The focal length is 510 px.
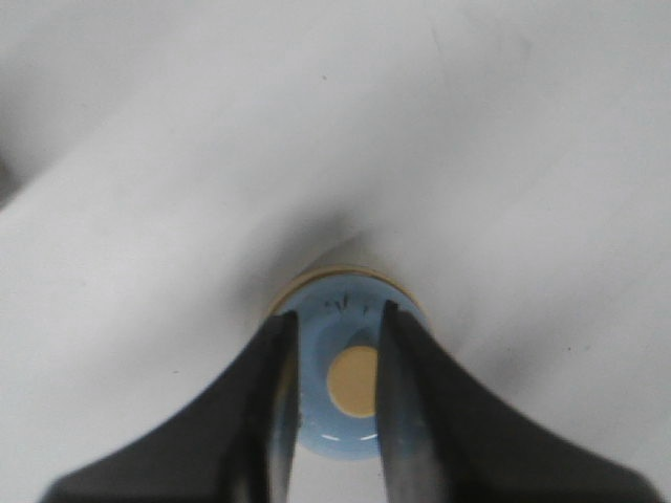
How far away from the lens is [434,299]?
187mm

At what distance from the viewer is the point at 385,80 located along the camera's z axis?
0.186 meters

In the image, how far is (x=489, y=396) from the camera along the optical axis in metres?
0.083

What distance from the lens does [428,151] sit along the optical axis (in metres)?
0.188

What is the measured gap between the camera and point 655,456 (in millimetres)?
195

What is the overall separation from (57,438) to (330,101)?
14.9 centimetres

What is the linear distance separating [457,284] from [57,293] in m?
0.140

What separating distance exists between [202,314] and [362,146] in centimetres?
8.2

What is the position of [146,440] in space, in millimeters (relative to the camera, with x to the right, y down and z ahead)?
(-25, 28, 69)

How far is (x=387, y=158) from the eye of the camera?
186 mm

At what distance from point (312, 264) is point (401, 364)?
8.7cm

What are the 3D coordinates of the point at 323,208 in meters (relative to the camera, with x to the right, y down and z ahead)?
(-0.005, -0.007, 0.184)

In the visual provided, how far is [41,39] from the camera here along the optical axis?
175mm

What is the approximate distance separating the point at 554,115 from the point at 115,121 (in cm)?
15.7

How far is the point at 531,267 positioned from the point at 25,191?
7.06 inches

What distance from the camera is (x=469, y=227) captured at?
0.619 ft

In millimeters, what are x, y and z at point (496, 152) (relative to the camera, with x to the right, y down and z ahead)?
(59, -28, 190)

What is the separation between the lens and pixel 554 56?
0.192 meters
